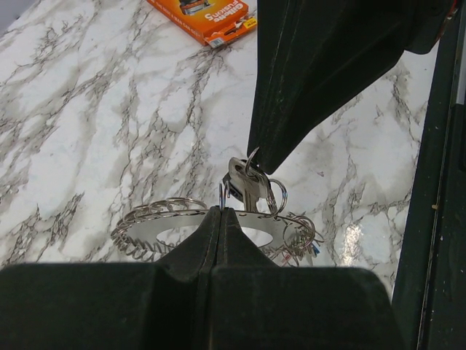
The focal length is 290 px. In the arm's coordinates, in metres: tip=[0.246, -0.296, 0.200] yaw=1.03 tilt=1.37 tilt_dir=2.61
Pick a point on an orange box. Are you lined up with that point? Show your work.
Orange box: at (214, 22)
Where the gripper would land, going straight down: (238, 276)
Gap right in the picture ≈ -0.036 m
Gap up in the picture ≈ 0.388 m
Picture right, in the arm's axes = (cos(yaw), sin(yaw)) = (cos(1.03), sin(1.03)) = (0.515, 0.857)
Picture up, in the arm's axes = (-sin(yaw), cos(yaw)) = (-0.857, 0.515)
Move = gap right × picture right + gap up × picture up = -0.036 × (0.515, 0.857) + 0.388 × (-0.857, 0.515) = (-0.351, 0.169) m
Goal = tip + move = (0.246, -0.296) + (-0.351, 0.169) = (-0.105, -0.127) m
Distance to move = √((-0.351)² + 0.169²) = 0.390 m
Lined up (within 0.02 m)? 0.390 ≥ 0.02, so no
